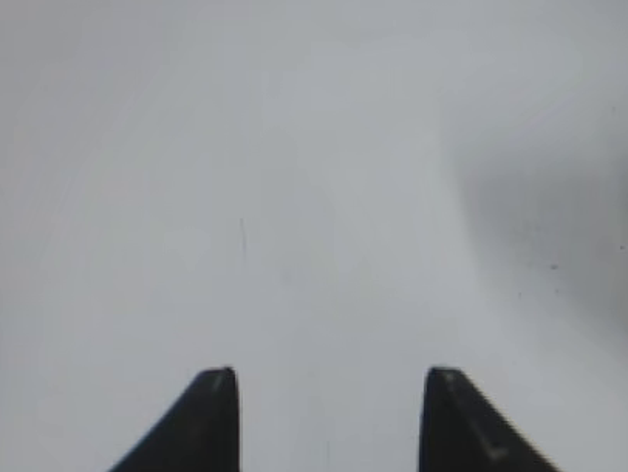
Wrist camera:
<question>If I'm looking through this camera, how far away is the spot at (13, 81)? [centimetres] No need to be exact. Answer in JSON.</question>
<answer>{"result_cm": 60}</answer>
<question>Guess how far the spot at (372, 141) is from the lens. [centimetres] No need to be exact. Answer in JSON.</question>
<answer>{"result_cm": 54}</answer>
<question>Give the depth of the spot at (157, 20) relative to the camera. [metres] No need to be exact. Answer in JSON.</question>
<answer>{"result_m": 0.65}</answer>
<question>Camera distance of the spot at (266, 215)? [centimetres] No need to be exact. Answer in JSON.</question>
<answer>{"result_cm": 50}</answer>
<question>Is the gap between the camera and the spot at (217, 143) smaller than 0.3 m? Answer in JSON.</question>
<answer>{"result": false}</answer>
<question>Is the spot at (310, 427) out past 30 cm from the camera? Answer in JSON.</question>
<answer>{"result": true}</answer>
